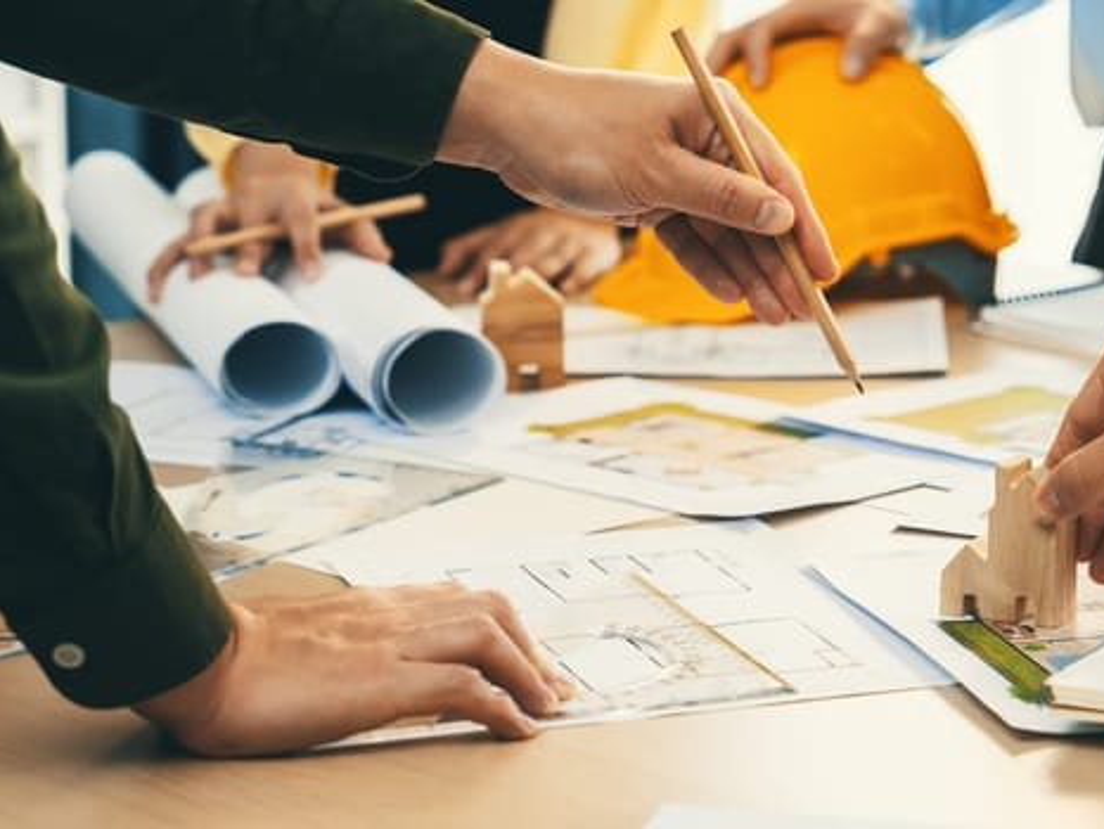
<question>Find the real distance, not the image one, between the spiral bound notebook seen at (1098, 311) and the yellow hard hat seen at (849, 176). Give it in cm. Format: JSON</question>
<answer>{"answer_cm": 19}</answer>
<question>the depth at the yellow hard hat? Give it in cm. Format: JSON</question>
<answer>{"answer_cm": 215}</answer>
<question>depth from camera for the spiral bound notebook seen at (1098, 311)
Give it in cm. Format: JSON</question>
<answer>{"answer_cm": 210}</answer>
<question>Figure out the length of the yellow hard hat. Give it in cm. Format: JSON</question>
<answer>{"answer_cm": 28}</answer>
